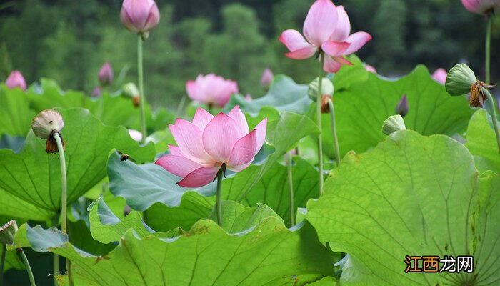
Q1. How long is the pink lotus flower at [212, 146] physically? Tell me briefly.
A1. Around 0.6 feet, longest side.

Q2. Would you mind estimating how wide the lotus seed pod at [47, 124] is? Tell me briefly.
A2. The lotus seed pod at [47, 124]: about 0.2 feet.

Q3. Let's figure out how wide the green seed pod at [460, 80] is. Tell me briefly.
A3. Around 0.2 feet across.

